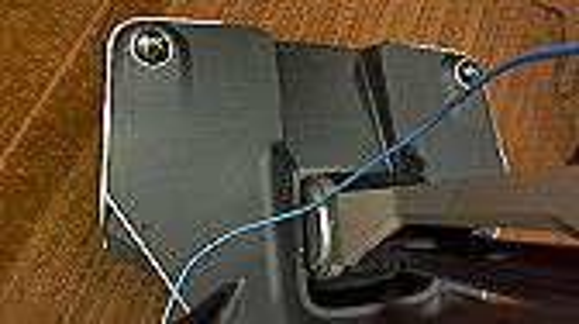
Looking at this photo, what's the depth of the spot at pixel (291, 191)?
40.1cm.

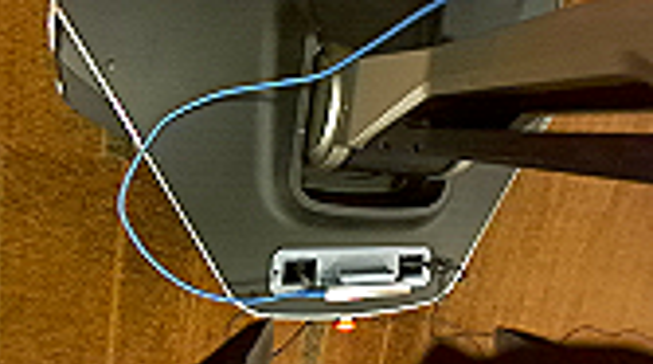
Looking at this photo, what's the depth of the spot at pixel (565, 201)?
106.5cm.

